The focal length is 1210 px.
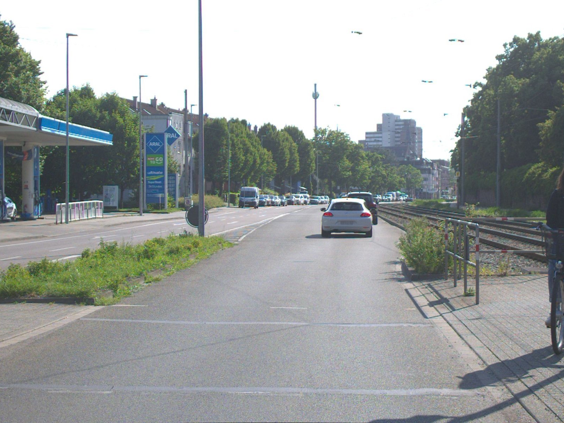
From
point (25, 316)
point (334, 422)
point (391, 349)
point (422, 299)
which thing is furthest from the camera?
point (422, 299)

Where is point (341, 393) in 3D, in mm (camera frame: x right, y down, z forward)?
(458, 1395, 9339)

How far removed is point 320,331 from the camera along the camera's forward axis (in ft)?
43.0

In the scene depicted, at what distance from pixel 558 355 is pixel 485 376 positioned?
124cm

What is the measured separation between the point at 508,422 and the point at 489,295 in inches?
313

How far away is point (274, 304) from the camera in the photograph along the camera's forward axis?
1628cm

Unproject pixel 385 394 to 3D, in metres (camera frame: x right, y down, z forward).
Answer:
(0.78, 1.38, 9.22)

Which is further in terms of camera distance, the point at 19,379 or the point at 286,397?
the point at 19,379

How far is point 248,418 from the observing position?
8081 millimetres

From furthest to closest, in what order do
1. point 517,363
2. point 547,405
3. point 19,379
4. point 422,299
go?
point 422,299 > point 517,363 > point 19,379 > point 547,405

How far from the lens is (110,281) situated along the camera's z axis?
57.0 feet

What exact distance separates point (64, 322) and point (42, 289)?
9.16 ft

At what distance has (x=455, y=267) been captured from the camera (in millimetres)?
20940

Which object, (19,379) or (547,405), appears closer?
(547,405)

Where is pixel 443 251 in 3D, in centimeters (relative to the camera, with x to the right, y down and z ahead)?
(287, 70, 2145)

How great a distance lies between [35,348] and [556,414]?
5.32 m

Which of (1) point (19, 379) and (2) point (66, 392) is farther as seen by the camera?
(1) point (19, 379)

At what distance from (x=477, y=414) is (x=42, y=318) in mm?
6834

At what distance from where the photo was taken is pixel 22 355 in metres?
11.1

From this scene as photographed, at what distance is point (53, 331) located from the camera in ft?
42.4

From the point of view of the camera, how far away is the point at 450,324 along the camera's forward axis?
14.0 meters

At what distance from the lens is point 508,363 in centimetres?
1070

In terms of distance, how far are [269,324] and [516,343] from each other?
3026mm
